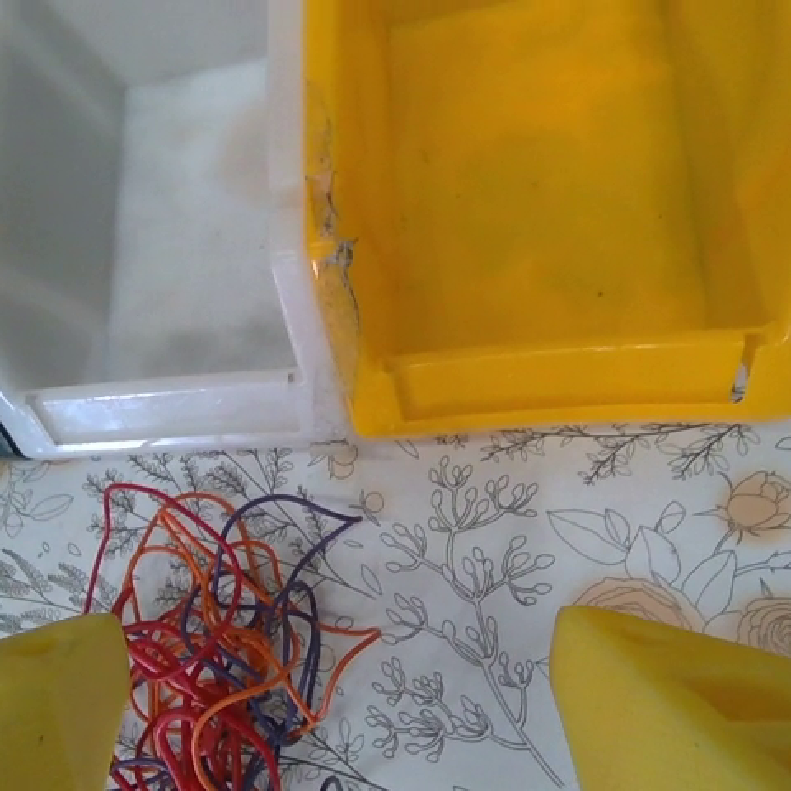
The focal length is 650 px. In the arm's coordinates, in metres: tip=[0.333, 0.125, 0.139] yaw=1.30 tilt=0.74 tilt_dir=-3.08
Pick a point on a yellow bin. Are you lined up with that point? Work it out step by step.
Yellow bin: at (557, 198)
Going straight down, the gripper lands at: (445, 596)
Gap right in the picture ≈ 0.048 m
Gap up in the picture ≈ 0.132 m
Picture right, in the arm's axes = (cos(yaw), sin(yaw)) = (cos(1.30), sin(1.30)) = (0.267, 0.964)
Picture up, in the arm's axes = (-sin(yaw), cos(yaw)) = (-0.964, 0.267)
Move = gap right × picture right + gap up × picture up = 0.048 × (0.267, 0.964) + 0.132 × (-0.964, 0.267) = (-0.114, 0.082) m
New position = tip + move = (0.333, 0.125) + (-0.114, 0.082) = (0.219, 0.207) m
Length of the move = √((-0.114)² + 0.082²) = 0.140 m
Lined up (within 0.02 m)? 0.140 ≥ 0.02, so no
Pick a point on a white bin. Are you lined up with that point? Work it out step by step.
White bin: at (111, 233)
Going straight down, the gripper lands at: (445, 596)
Gap right in the picture ≈ -0.132 m
Gap up in the picture ≈ 0.148 m
Picture right, in the arm's axes = (cos(yaw), sin(yaw)) = (cos(1.30), sin(1.30)) = (0.267, 0.964)
Picture up, in the arm's axes = (-sin(yaw), cos(yaw)) = (-0.964, 0.267)
Move = gap right × picture right + gap up × picture up = -0.132 × (0.267, 0.964) + 0.148 × (-0.964, 0.267) = (-0.178, -0.088) m
New position = tip + move = (0.333, 0.125) + (-0.178, -0.088) = (0.155, 0.037) m
Length of the move = √((-0.178)² + (-0.088)²) = 0.199 m
Lined up (within 0.02 m)? 0.199 ≥ 0.02, so no
